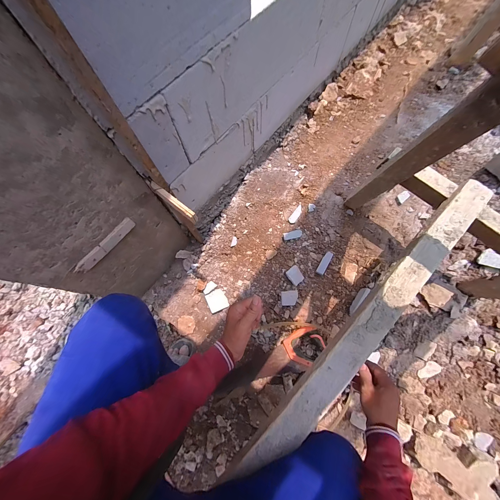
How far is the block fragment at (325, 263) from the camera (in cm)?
78.4
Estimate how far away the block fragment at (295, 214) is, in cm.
79.9
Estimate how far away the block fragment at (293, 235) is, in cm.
79.0
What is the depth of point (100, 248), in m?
0.518
